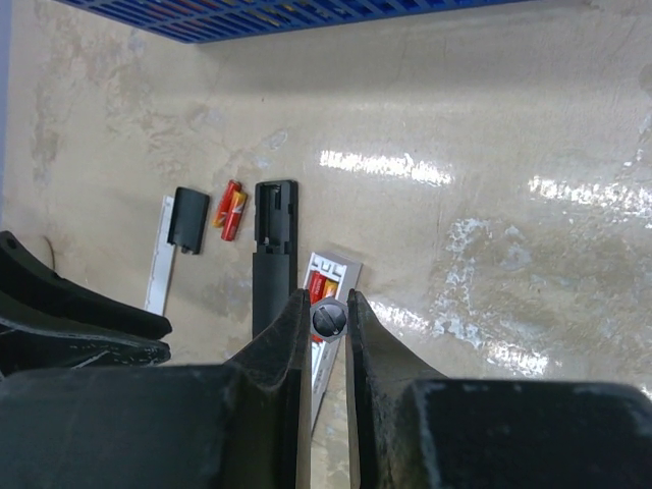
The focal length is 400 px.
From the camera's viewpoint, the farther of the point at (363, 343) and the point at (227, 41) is the point at (227, 41).
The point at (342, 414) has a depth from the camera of 11 inches.
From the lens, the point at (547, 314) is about 8 inches away.
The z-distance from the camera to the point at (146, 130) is 16 inches.
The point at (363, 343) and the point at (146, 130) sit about 16 inches from each other.
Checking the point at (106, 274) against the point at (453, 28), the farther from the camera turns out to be the point at (106, 274).
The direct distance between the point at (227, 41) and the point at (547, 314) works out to 13 inches.
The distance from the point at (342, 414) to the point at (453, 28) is 10 inches.
